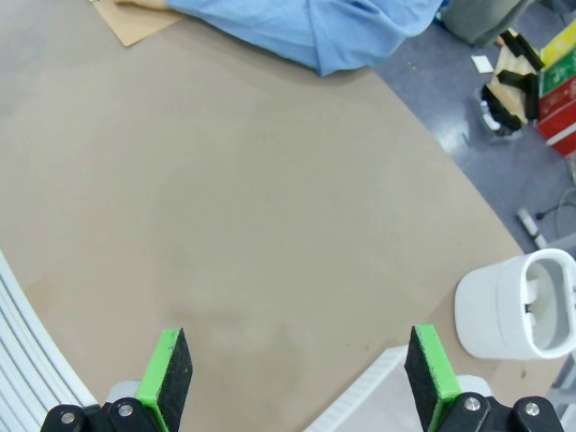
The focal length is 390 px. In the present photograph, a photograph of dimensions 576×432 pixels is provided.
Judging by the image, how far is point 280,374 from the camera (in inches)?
16.95

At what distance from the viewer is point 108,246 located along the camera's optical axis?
0.433 meters

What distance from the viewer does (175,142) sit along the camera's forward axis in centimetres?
48.7

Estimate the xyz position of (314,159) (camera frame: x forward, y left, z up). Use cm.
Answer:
(51.9, -3.6, 7.6)

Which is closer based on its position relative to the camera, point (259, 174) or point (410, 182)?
point (259, 174)

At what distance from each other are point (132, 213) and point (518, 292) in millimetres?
460

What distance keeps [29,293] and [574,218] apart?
2339mm

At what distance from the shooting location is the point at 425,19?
521 millimetres

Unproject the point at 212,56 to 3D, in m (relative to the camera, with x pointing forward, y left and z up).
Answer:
(0.536, 0.112, 0.235)

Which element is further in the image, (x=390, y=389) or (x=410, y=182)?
(x=410, y=182)

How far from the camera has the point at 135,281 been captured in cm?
42.9

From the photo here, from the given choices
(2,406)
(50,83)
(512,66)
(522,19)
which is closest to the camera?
(2,406)

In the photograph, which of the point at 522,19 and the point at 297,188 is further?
the point at 522,19

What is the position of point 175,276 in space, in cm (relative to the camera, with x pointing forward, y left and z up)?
(44.0, 13.2, -7.0)

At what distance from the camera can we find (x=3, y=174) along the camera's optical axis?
0.426 m

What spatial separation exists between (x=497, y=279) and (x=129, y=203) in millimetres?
459

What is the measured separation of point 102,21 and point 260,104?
30.1 centimetres

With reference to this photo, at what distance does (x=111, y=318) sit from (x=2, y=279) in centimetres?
16.1

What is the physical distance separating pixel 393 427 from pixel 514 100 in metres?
1.946

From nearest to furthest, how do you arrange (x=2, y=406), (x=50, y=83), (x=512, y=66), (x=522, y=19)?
(x=2, y=406) < (x=50, y=83) < (x=512, y=66) < (x=522, y=19)

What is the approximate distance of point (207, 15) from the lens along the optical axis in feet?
1.708

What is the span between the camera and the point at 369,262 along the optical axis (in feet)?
1.614

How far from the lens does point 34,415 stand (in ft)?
1.175
